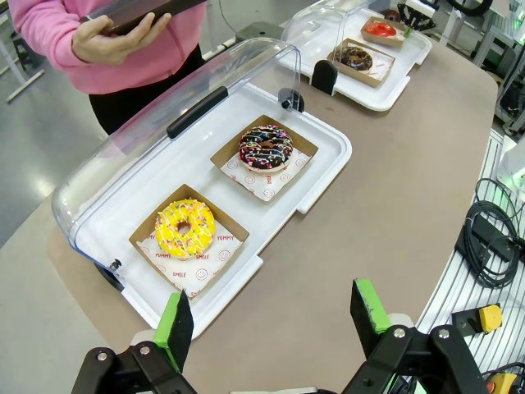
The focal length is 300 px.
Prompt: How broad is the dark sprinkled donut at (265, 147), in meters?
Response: ~0.091 m

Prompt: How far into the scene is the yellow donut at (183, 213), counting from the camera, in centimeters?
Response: ~44.4 cm

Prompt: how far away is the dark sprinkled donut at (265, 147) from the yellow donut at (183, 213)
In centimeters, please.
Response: ~17.6 cm

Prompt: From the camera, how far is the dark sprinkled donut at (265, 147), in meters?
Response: ~0.496 m

